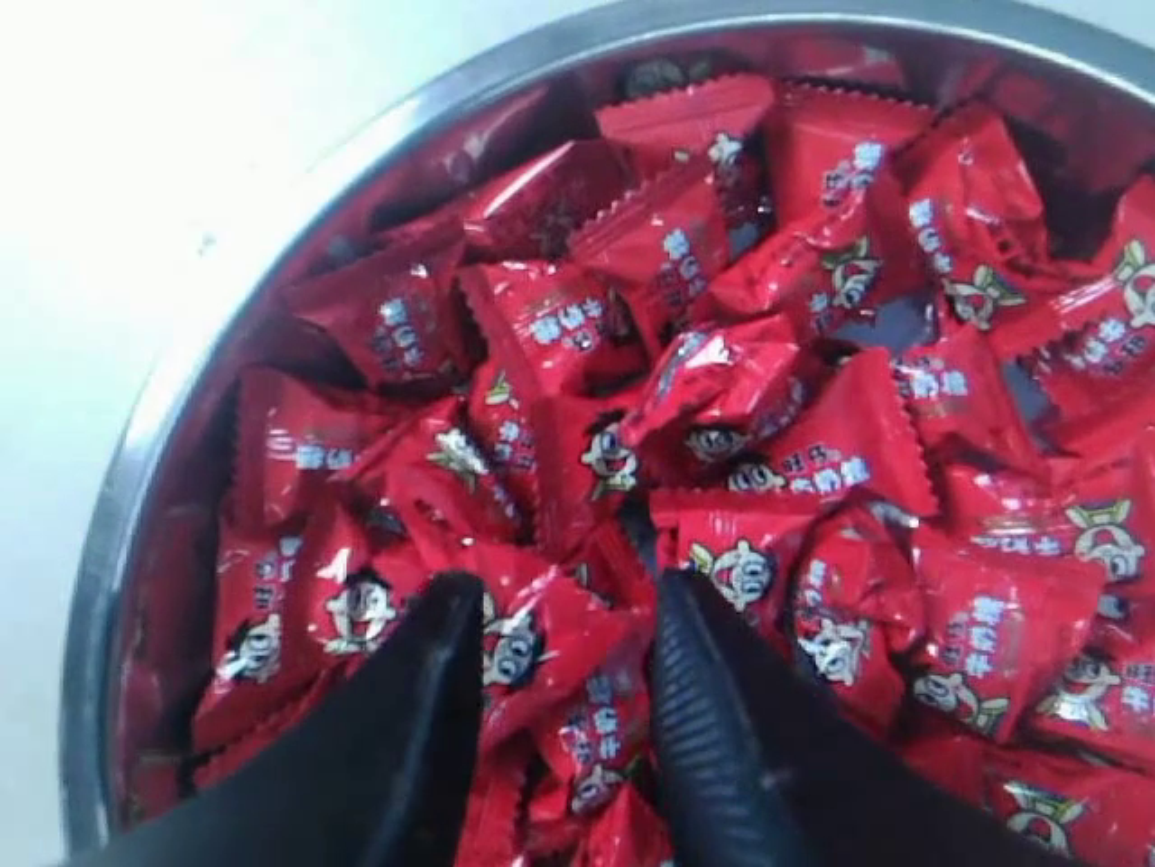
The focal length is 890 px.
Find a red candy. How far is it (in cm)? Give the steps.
Position in the image: (656, 244)
Endpoints: (629, 195), (703, 290)
Apparent size = sqrt((703 - 629)**2 + (290 - 195)**2) = 120 px
Actual size ~ 2.2 cm
Depth = focal length * actual size / apparent size = 890 * 2.2 / 120 = 16.3 cm
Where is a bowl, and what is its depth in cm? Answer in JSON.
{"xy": [1072, 85], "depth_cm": 14.4}
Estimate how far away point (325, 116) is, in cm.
19.2
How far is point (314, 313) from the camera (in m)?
0.151
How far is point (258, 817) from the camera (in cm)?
6.4
